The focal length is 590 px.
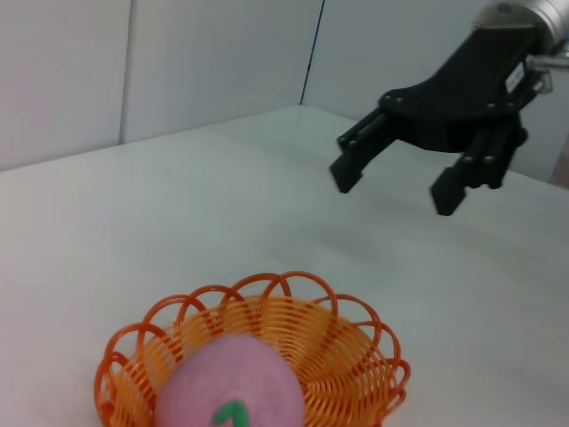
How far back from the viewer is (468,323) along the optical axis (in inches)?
16.85

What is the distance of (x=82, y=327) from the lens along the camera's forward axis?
1.114 feet

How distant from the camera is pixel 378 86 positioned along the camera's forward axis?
0.86 meters

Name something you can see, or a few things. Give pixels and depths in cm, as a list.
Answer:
- basket [356,363]: 33.3 cm

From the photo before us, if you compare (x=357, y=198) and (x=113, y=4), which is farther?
(x=357, y=198)

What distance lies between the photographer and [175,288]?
394mm

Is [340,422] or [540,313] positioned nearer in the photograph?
[340,422]

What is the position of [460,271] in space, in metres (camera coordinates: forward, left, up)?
(0.502, -0.147, -0.049)

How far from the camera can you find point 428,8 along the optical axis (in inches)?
31.50

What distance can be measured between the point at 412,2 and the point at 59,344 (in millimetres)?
670

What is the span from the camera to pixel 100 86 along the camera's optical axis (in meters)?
0.55

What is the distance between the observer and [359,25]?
847 mm

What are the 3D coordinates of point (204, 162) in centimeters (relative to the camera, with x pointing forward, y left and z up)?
(61.6, 8.4, 5.4)

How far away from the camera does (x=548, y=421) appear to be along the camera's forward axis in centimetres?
34.8

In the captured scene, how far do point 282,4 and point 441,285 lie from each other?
0.45 m

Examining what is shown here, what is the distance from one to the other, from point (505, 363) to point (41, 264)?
311 mm

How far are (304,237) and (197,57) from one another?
27.3cm

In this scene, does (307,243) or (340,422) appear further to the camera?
(307,243)
